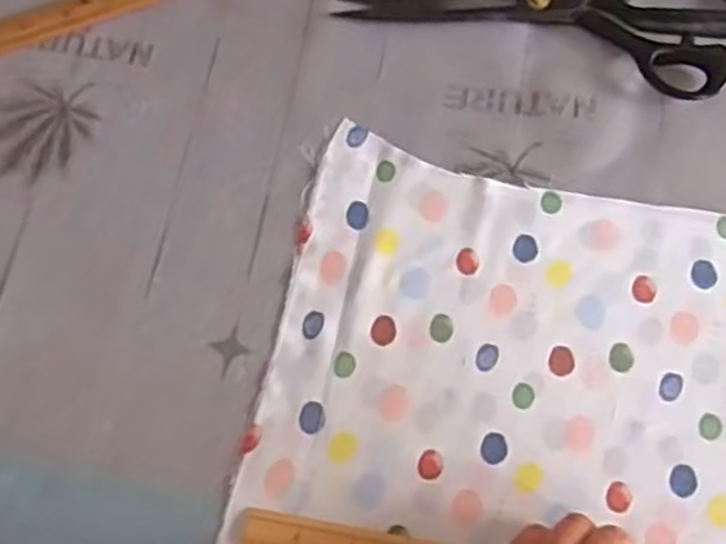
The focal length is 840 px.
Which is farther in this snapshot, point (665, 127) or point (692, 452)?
point (665, 127)

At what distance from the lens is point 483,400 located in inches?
21.25

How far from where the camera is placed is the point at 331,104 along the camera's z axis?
2.032 feet

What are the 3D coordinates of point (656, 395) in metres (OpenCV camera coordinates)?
(0.190, 0.080, 0.528)

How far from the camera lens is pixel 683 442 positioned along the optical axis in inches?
20.40

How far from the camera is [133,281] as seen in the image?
0.596 metres

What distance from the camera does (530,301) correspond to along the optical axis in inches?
21.79

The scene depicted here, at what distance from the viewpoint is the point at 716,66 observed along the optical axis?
1.873ft

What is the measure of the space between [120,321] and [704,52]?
0.449 metres

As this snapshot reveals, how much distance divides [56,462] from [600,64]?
46.3cm

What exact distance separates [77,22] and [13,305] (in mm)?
227

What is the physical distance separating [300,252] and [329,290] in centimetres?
3.5

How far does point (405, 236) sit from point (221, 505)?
8.36 inches

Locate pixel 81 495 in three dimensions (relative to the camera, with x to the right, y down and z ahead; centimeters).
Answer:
(-17.8, 14.2, 55.0)

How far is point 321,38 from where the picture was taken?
0.639 meters

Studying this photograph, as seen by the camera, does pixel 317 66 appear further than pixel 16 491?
Yes

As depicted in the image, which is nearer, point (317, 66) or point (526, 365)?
point (526, 365)

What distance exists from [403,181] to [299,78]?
118 mm

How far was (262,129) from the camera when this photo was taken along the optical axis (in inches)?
24.45

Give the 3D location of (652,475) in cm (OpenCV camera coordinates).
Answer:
(18.3, 12.9, 51.5)

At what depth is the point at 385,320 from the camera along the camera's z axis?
1.848 ft
